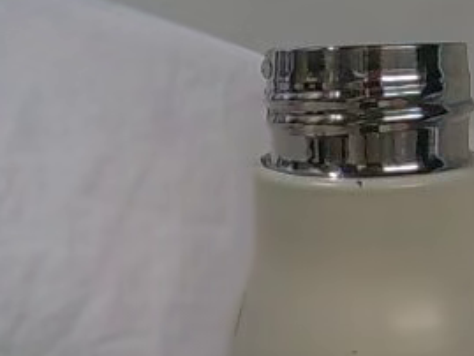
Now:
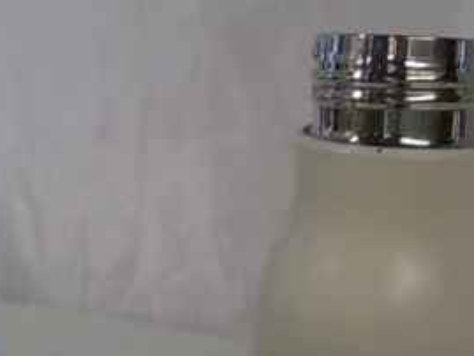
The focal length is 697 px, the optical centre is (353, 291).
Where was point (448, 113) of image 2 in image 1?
moved
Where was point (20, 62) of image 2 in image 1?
[34, 94]
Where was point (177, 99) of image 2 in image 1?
[174, 181]
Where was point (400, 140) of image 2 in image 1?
moved
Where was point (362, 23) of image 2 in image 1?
hidden
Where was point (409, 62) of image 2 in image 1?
moved
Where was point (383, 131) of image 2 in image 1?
moved
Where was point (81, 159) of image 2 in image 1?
[60, 203]
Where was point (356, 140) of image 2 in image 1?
moved
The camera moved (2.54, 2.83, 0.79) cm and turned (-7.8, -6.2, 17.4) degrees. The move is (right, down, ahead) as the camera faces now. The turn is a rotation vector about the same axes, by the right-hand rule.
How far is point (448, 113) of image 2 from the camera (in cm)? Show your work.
In image 1: it moved, so can't triangulate
Depth ≈ 14.5 cm
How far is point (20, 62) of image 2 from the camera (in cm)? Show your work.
In image 1: (34, 94)
Lens distortion: small
Without the rotation = (34, 94) rotated by (7.8, 6.2, -17.4) degrees = (53, 95)
Parallax in x = 53 - 20 = 33 px
Pixels from centre = 53 - 353 = -300 px
Depth = (focal length · move right - pixels from centre · move ahead) / parallax = (697 · 2.54 - (-300) · 0.79) / 33 = (1770.38 - (-237)) / 33 = 2007.38 / 33 = 60.8 cm
